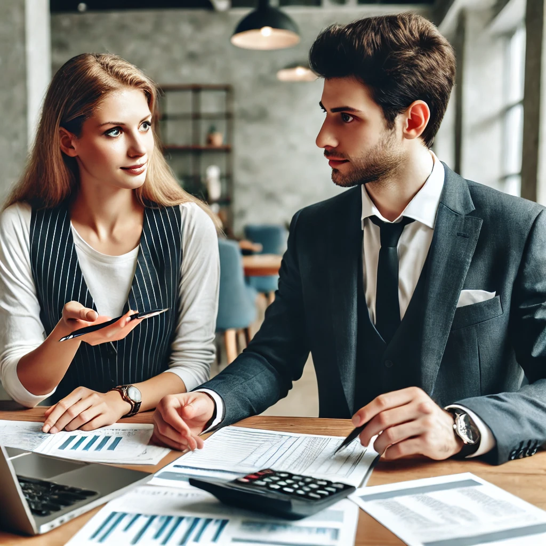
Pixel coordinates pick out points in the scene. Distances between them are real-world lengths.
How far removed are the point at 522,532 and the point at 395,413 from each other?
257 millimetres

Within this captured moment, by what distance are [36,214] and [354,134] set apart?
0.90 m

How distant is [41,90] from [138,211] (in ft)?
8.80

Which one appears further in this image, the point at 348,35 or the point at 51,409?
the point at 348,35

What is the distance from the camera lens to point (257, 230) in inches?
280

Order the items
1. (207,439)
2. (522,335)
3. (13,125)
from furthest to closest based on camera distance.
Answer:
(13,125) → (522,335) → (207,439)

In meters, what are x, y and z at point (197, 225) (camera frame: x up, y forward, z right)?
(0.13, 1.67, -0.22)

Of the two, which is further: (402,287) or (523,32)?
(523,32)

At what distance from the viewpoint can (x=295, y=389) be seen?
4109 millimetres

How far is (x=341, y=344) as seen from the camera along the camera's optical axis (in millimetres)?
1330

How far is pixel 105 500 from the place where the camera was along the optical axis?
78cm

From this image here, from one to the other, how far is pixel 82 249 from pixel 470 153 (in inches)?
237

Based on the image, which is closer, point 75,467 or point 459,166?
point 75,467

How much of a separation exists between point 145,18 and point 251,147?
227cm

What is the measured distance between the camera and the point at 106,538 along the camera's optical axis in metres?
0.69

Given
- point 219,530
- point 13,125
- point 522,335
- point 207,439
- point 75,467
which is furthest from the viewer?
point 13,125

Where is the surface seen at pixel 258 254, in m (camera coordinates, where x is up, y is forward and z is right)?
(0.23, 7.20, -0.18)

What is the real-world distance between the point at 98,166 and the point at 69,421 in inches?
29.9

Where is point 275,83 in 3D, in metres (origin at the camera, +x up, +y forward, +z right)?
(2.63, 8.11, 0.03)

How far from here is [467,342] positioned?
1.27 metres

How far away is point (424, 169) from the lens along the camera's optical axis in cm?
142

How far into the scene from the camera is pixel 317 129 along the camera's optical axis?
8219 millimetres

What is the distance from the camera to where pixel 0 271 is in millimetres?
1560
